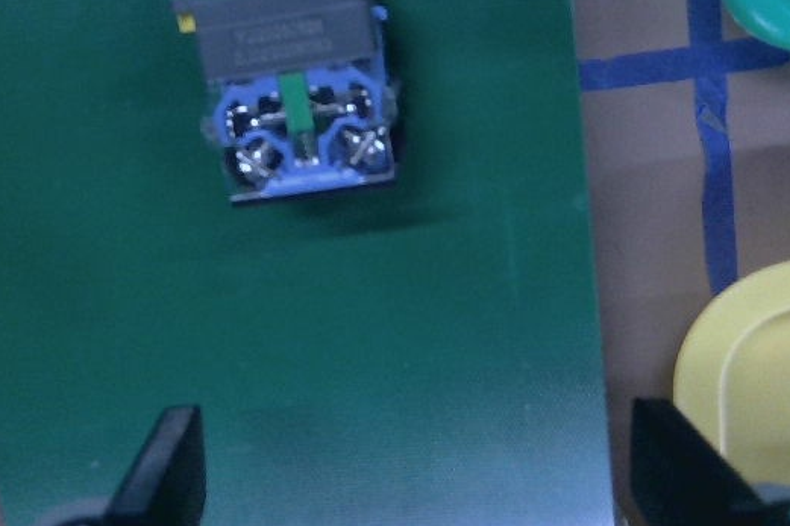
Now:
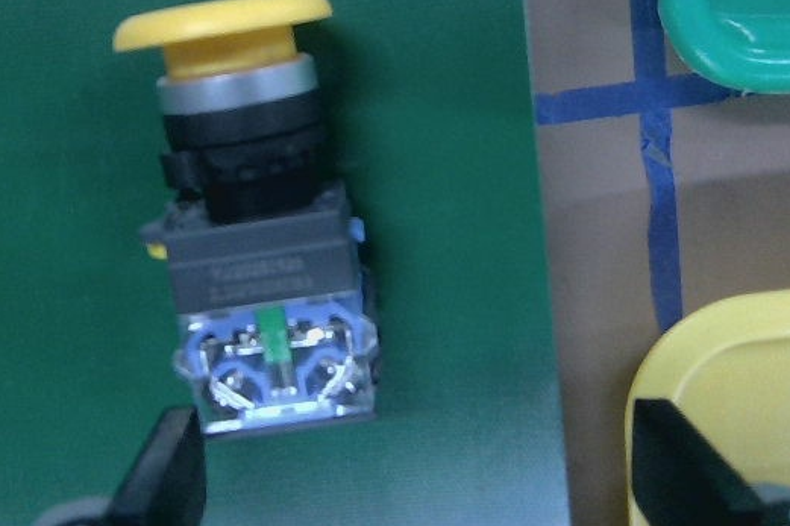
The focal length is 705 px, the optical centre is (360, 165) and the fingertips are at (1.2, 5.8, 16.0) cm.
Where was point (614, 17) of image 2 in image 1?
out of view
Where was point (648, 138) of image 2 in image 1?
[703, 104]
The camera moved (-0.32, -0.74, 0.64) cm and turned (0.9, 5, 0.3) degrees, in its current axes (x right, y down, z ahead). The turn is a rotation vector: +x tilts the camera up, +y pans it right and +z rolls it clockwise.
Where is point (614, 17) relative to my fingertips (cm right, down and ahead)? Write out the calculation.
Match in image 1: out of view, so can't triangulate
Depth by eye ~ 21.1 cm
Right of the camera = (x - centre x) * depth / focal length = (614 - 360) * 21.1 / 705 = 7.6 cm
Down from the camera = (y - centre y) * depth / focal length = (17 - 165) * 21.1 / 705 = -4.4 cm
From the fingertips = (right, down, depth) - fingertips = (7.6, -4.4, 21.1) - (1.2, 5.8, 16.0) = (6.4, -10.2, 5.1) cm
Would closing now pinch that exact spot? no
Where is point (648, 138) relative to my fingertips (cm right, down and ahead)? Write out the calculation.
Match in image 1: (703, 104)
Lens distortion: small
Without the rotation = (703, 104) rotated by (-0.9, -5, -0.3) degrees = (629, 116)
Parallax in y = 116 - 138 = -22 px
Pixels from centre = 116 - 165 = -49 px
Depth = (focal length * move down - pixels from centre * move ahead) / parallax = (705 * (-0.74) - (-49) * 0.64) / (-22) = (-521.7 - (-31.36)) / (-22) = -490.34 / (-22) = 22.3 cm
Right of the camera = (x - centre x) * depth / focal length = (648 - 360) * 22.3 / 705 = 9.1 cm
Down from the camera = (y - centre y) * depth / focal length = (138 - 165) * 22.3 / 705 = -0.9 cm
From the fingertips = (right, down, depth) - fingertips = (9.1, -0.9, 22.3) - (1.2, 5.8, 16.0) = (7.9, -6.7, 6.3) cm
Would closing now pinch that exact spot? no
